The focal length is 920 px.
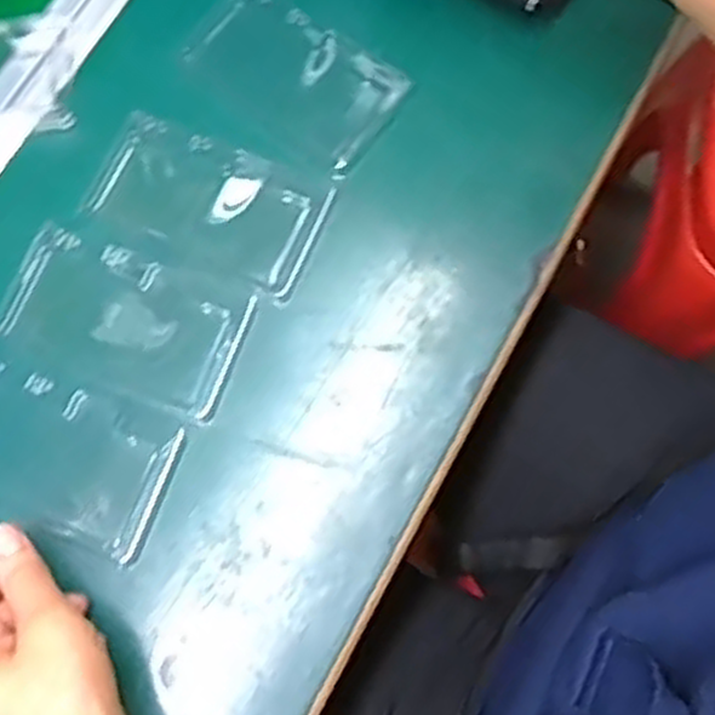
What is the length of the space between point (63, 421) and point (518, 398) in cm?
33.8

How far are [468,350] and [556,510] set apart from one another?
235 mm

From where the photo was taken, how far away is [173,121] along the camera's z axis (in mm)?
514

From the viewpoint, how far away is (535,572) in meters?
0.60

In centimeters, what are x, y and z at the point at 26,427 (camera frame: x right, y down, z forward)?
(-17.0, 3.5, 46.0)

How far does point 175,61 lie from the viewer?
0.53 m

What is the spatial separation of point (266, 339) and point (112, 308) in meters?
0.08

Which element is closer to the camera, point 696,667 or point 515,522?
point 696,667

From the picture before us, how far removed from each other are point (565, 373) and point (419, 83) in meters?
0.23

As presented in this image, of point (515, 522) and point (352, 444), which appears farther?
point (515, 522)

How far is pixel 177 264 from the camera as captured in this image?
48.8 centimetres

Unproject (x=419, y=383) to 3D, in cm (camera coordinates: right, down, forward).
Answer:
(3.0, 1.2, 48.1)

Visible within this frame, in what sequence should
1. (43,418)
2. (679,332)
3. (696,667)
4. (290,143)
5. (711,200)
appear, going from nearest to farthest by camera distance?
(696,667), (43,418), (290,143), (711,200), (679,332)

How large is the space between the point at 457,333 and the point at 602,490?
0.23 m

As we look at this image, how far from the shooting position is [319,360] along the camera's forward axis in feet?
1.59

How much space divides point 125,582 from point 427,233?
0.24m

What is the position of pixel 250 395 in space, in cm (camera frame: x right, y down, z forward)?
(-5.6, 1.9, 47.7)

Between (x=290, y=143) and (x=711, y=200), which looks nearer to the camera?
(x=290, y=143)

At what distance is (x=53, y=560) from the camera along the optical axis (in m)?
0.44

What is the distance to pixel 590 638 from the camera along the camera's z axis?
13.20 inches

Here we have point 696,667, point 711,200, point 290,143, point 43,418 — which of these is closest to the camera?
point 696,667

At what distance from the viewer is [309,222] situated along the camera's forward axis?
1.653 feet

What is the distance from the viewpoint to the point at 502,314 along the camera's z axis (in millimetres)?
490
